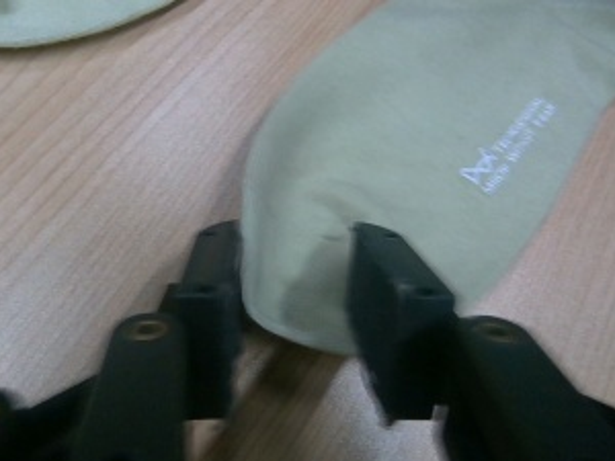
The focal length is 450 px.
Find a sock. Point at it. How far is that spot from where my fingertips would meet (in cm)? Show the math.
Where the fingertips would meet: at (292, 275), depth: about 11.4 cm
Sock: at (425, 132), depth: about 11.9 cm
Ahead = object depth - fingertip depth = 11.9 - 11.4 = 0.5 cm
Right of the fingertips: about 3.6 cm
Down from the fingertips: about -3.8 cm
Distance = sqrt(ahead^2 + right^2 + down^2) = sqrt(0.5^2 + 3.6^2 + (-3.8)^2) = 5.3 cm
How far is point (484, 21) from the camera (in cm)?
13.6
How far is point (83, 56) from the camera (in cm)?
13.2
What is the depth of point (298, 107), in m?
0.113
